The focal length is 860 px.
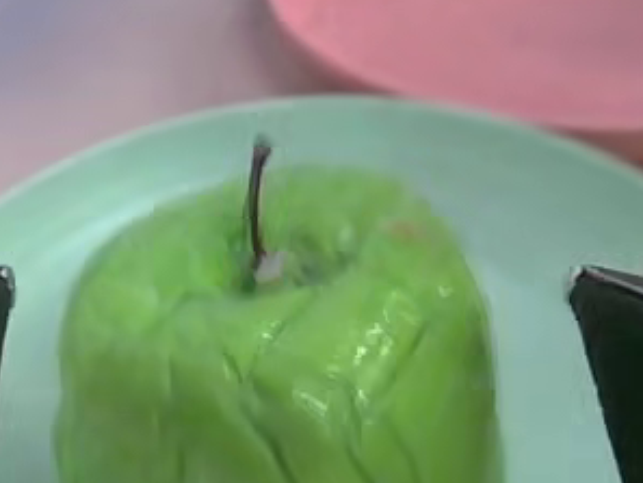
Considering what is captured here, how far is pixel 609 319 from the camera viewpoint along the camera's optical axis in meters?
0.097

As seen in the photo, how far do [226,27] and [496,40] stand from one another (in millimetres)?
91

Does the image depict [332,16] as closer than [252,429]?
No

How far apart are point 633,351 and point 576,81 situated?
0.570 ft

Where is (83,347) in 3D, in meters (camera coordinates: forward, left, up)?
(0.103, 0.029, -0.013)

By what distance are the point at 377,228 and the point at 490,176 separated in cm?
10.2

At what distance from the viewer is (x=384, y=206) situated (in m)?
0.115

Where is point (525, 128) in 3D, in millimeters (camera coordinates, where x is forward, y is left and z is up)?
(206, -47, 26)

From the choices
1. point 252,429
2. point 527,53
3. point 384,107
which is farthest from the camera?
point 527,53

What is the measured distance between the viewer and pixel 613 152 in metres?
0.216

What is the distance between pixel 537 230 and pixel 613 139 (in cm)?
3.4

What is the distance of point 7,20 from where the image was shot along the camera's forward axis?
31.4cm

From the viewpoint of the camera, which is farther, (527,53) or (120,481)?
(527,53)

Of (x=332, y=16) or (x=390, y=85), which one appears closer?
(x=390, y=85)

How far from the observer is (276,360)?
9.5cm

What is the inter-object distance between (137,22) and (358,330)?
23.3 cm

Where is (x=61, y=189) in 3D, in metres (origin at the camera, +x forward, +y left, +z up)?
(0.208, 0.065, 0.013)

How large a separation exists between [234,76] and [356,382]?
192 millimetres

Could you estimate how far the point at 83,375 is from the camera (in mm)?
104

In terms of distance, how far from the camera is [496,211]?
0.201 m

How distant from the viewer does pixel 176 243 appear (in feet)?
0.352

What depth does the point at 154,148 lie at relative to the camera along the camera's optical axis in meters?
0.215

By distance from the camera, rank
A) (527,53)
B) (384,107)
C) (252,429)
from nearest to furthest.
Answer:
(252,429)
(384,107)
(527,53)
